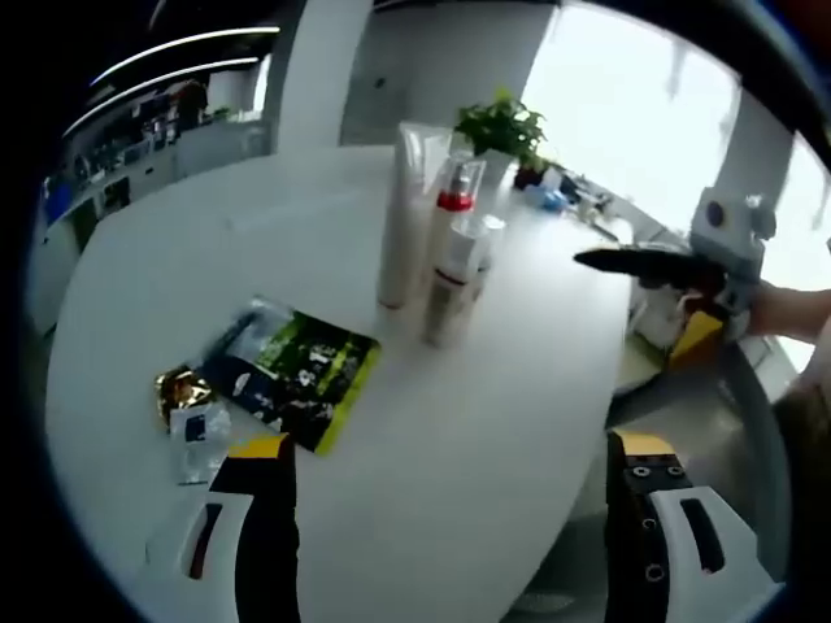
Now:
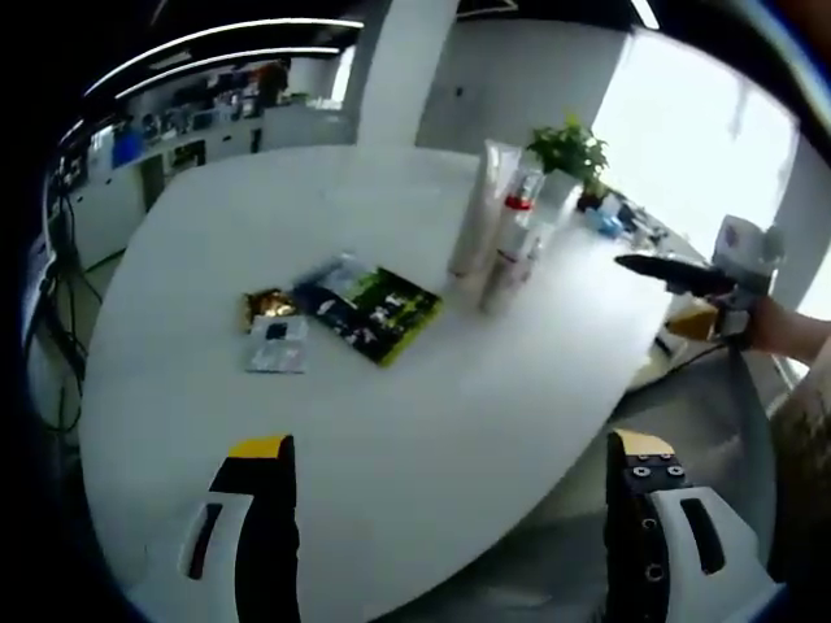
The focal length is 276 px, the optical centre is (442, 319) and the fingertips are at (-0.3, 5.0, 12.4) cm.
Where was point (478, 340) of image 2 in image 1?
[433, 386]
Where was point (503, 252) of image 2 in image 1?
[444, 273]
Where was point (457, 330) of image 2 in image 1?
[405, 378]
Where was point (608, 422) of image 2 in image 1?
[602, 437]
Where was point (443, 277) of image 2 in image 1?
[373, 311]
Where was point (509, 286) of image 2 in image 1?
[460, 310]
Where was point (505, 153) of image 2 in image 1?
[429, 139]
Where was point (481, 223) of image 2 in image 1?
[409, 233]
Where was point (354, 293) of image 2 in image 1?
[271, 356]
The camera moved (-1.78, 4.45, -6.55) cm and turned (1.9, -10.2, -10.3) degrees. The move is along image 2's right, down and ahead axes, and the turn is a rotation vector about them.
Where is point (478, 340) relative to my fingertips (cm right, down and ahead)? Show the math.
Same point in image 1: (433, 386)
Lens distortion: small
Without the rotation = (433, 386) rotated by (-1.9, 10.2, 10.3) degrees = (469, 398)
Disparity in y = 398 - 340 = 58 px
Pixels from centre = 398 - 319 = 79 px
Depth = (focal length × move down - pixels from centre × move ahead) / disparity = (276 × 4.45 - 79 × (-6.55)) / 58 = (1228.2 - (-517.45)) / 58 = 1745.65 / 58 = 30.1 cm
Right of the camera = (x - centre x) × depth / focal length = (478 - 442) × 30.1 / 276 = 3.9 cm
Down from the camera = (y - centre y) × depth / focal length = (340 - 319) × 30.1 / 276 = 2.3 cm
From the fingertips = (right, down, depth) - fingertips = (3.9, 2.3, 30.1) - (-0.3, 5.0, 12.4) = (4.2, -2.7, 17.7) cm
Between the fingers? no
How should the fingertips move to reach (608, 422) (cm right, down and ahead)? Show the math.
Same point in image 1: (602, 437)
Lens distortion: too large to triangulate
Estimated depth ≈ 26.5 cm
Right of the camera ≈ 19.5 cm
Down from the camera ≈ 12.1 cm
From the fingertips = (right, down, depth) - fingertips = (19.5, 12.1, 26.5) - (-0.3, 5.0, 12.4) = (19.8, 7.1, 14.1) cm
Between the fingers? no
